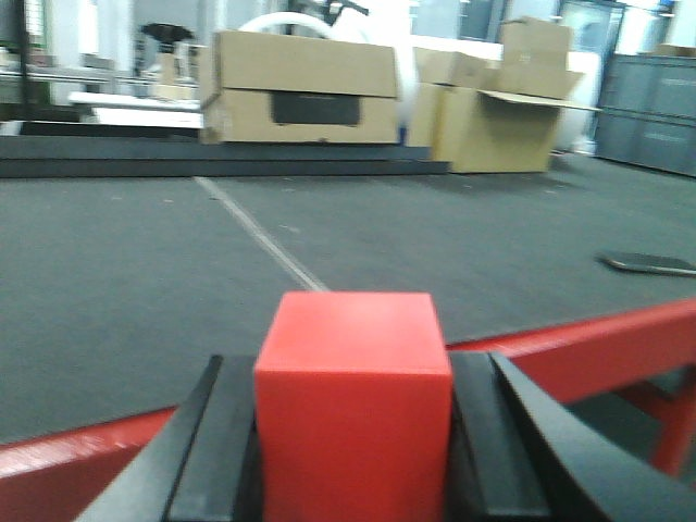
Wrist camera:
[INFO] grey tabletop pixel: 131,282
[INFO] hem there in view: no
